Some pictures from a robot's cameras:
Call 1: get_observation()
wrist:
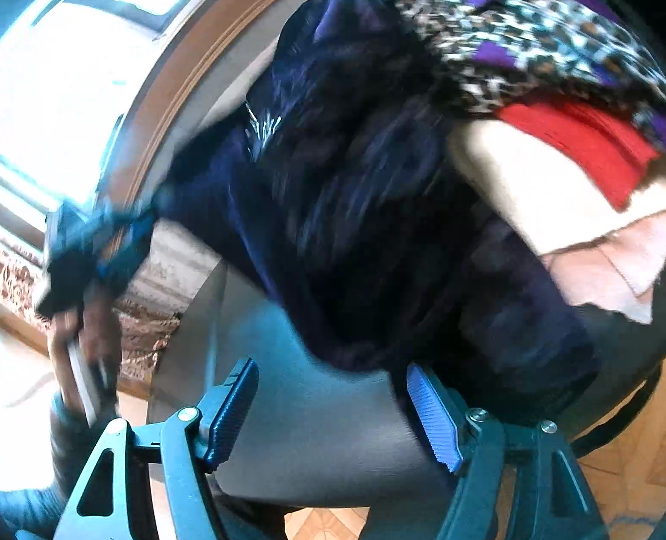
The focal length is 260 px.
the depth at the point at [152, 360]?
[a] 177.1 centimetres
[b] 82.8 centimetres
b
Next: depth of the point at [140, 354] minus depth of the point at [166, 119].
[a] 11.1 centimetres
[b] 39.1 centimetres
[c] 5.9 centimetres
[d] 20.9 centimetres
b
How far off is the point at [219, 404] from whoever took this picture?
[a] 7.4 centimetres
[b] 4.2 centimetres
a
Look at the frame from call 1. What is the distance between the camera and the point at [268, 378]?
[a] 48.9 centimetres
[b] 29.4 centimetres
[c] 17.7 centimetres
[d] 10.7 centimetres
b
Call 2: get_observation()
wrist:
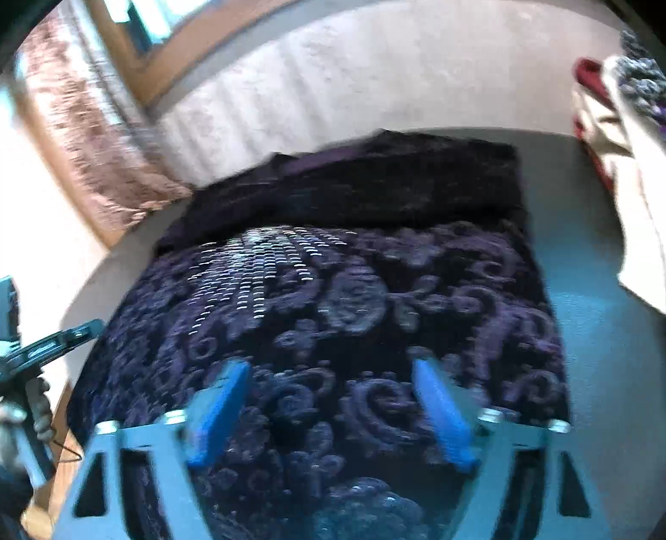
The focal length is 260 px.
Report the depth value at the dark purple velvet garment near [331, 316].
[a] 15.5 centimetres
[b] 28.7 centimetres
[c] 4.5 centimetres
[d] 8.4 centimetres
a
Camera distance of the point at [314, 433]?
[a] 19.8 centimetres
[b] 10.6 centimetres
b
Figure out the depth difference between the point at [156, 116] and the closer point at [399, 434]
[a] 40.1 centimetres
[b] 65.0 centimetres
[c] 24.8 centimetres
a
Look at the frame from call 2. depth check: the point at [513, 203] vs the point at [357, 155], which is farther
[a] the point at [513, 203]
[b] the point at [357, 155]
b
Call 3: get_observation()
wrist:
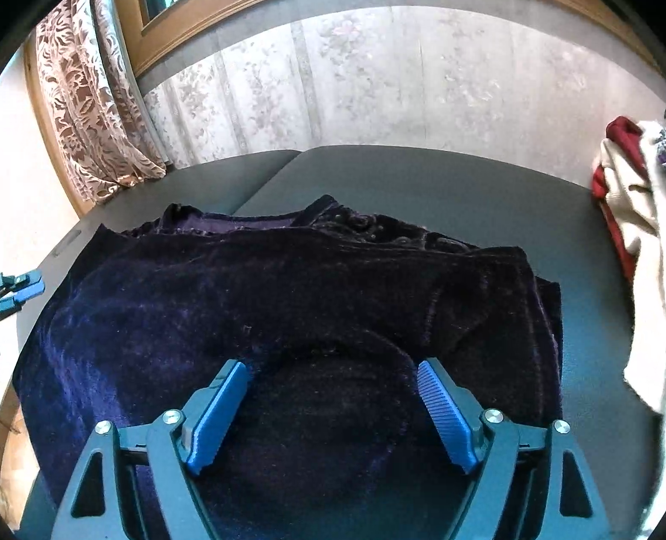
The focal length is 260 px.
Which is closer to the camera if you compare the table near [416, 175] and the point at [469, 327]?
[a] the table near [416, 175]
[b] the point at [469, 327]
b
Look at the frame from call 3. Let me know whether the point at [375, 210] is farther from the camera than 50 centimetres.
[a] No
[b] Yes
a
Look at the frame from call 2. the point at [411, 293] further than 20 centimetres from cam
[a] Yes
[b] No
b
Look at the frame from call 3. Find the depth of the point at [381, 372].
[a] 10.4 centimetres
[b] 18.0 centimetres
a
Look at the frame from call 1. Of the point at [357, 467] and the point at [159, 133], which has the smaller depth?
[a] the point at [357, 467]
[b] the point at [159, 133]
a
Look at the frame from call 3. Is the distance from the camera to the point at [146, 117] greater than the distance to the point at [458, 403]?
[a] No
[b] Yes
b
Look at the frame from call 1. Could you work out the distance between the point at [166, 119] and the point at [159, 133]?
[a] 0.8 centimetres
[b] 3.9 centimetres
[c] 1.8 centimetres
b
